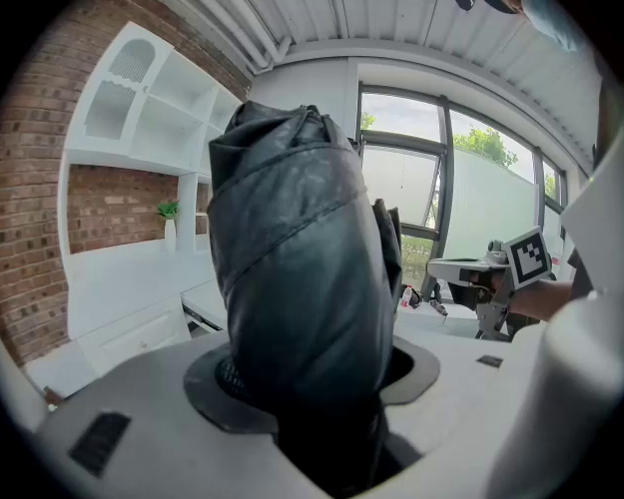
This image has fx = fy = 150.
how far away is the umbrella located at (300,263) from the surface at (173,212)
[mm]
1119 mm or so.

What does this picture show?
A folded black umbrella stands upright close to the camera in a bright room with white shelving and large windows.

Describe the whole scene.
A fisheye view shows a dark, wrapped-up umbrella in front of the camera, with pale gripper parts around the bottom and right side. On the left, a white cabinet with open shelves stands against a brick wall and holds a green plant in a white vase. On the right, large dark-framed windows let in daylight, and a device with a black-and-white square marker is in front of them.

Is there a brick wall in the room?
Yes, there is a brick wall on the left.

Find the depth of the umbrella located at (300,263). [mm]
Depth: 54 mm.

